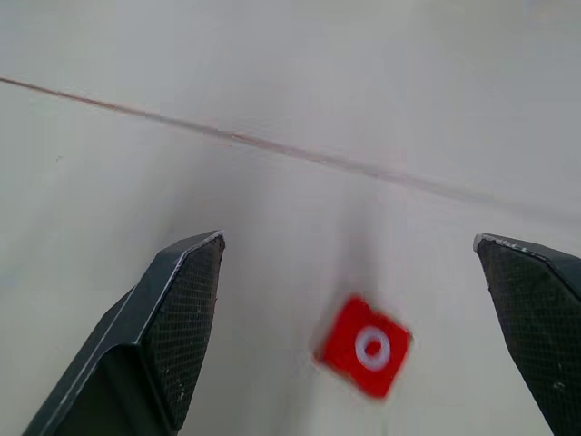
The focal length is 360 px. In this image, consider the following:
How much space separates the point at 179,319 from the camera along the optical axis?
6.9 centimetres

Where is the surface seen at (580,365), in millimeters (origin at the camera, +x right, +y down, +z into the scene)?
(52, 26, 63)

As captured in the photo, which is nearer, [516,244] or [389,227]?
[516,244]

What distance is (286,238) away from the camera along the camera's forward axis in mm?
162

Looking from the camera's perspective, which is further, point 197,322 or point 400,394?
point 400,394

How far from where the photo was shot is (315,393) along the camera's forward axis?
13.4 cm

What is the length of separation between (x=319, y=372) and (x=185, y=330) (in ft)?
0.269

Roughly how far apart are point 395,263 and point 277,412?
7.9cm

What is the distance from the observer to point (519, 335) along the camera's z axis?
0.254ft

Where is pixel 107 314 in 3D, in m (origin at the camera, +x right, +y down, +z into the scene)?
(-0.032, 0.018, 0.064)

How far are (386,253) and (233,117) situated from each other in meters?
0.107

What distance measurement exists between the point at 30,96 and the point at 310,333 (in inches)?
7.52

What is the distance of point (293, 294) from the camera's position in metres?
0.149

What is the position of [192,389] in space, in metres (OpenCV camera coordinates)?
(-0.020, 0.036, 0.074)

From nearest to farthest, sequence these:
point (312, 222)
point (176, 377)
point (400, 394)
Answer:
point (176, 377)
point (400, 394)
point (312, 222)

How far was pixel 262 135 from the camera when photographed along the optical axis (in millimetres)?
190

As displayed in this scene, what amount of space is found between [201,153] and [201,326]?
0.119 m

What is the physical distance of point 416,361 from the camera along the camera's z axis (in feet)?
0.457

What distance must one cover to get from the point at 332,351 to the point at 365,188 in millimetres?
83

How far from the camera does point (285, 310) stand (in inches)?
5.75

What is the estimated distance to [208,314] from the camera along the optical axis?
0.085 m

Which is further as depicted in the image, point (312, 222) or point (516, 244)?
point (312, 222)

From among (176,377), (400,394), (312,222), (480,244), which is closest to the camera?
(176,377)
